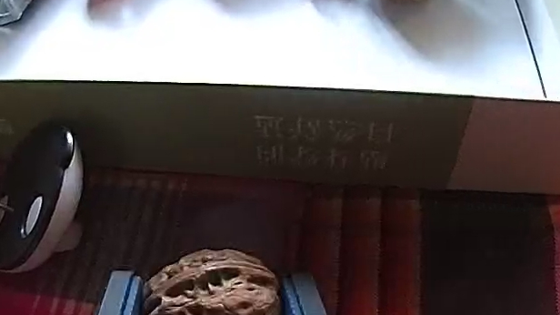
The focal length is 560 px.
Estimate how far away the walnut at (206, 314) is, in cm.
11.6
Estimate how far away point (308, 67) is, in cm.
17.7
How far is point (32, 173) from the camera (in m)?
0.138
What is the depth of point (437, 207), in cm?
13.6
